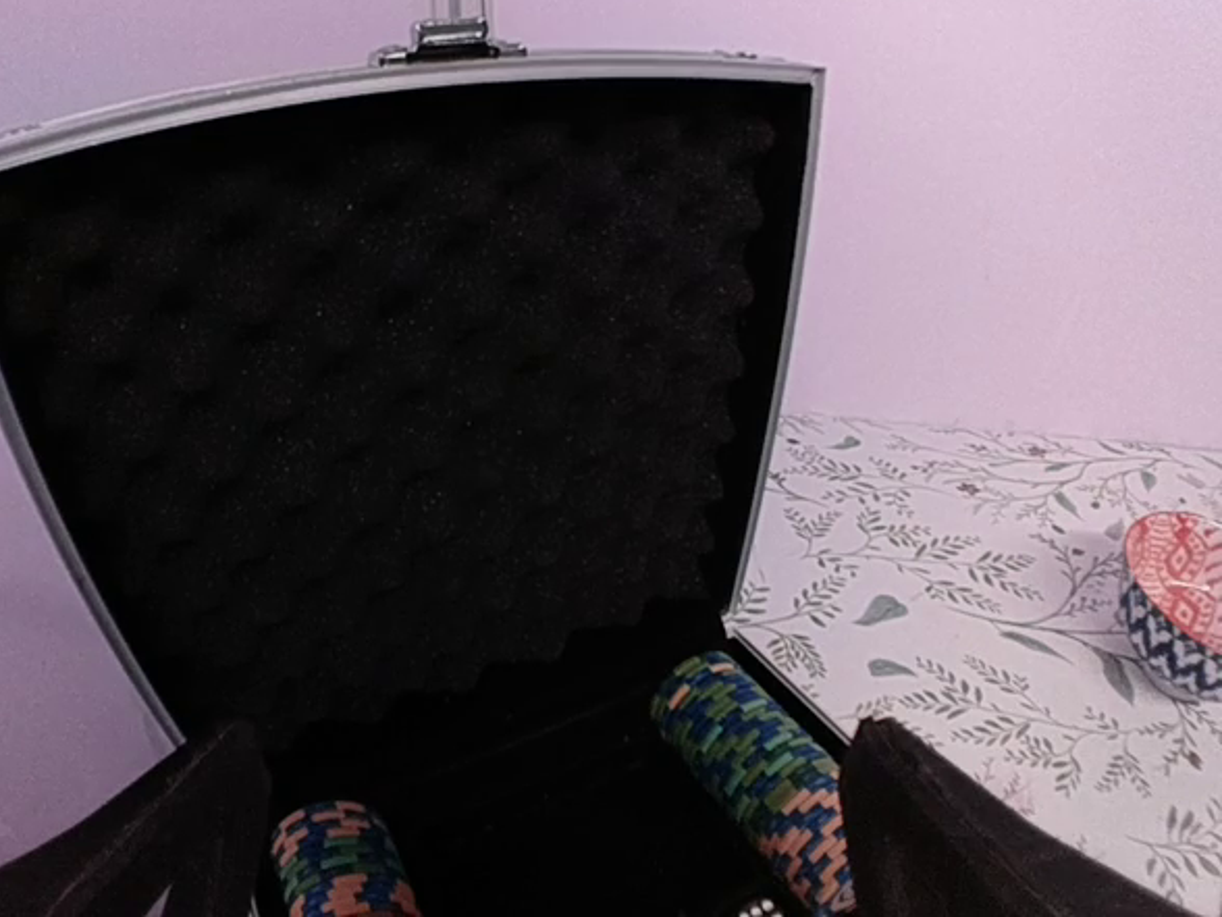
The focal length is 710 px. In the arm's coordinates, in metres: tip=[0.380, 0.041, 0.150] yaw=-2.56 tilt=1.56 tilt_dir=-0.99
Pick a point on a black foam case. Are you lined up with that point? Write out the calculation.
Black foam case: at (387, 381)
Going straight down, the gripper lands: below the picture
Gap right in the picture ≈ -0.038 m
Gap up in the picture ≈ 0.085 m
Picture right, in the arm's axes = (cos(yaw), sin(yaw)) = (cos(-2.56), sin(-2.56)) = (-0.836, -0.549)
Picture up, in the arm's axes = (-sin(yaw), cos(yaw)) = (0.549, -0.836)
Move = gap right * picture right + gap up * picture up = -0.038 * (-0.836, -0.549) + 0.085 * (0.549, -0.836) = (0.078, -0.050) m
Goal = tip + move = (0.380, 0.041) + (0.078, -0.050) = (0.458, -0.009) m
Length of the move = sqrt(0.078^2 + (-0.050)^2) = 0.093 m
Lined up (within 0.02 m)? 0.093 >= 0.02, so no
